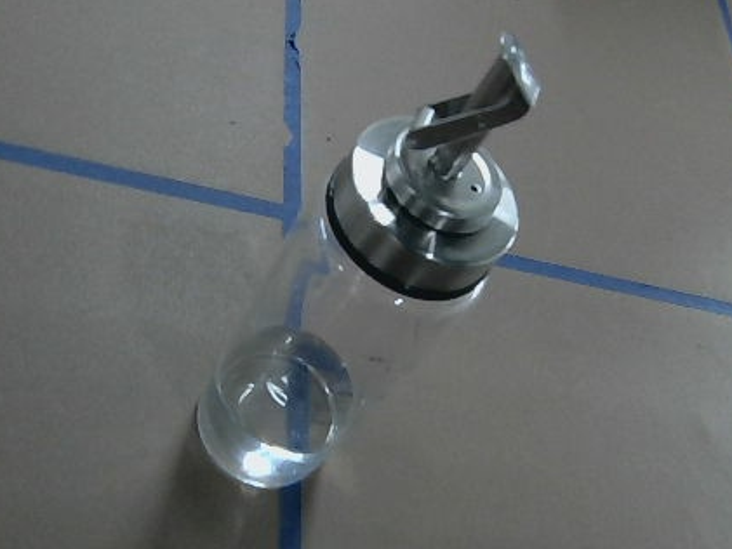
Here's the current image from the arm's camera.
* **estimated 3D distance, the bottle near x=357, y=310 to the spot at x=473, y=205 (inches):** 1.9
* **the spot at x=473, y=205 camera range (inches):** 8.5
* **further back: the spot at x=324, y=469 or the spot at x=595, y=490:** spot at x=595, y=490
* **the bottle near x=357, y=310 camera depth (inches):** 9.5
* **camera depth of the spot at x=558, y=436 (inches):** 16.1
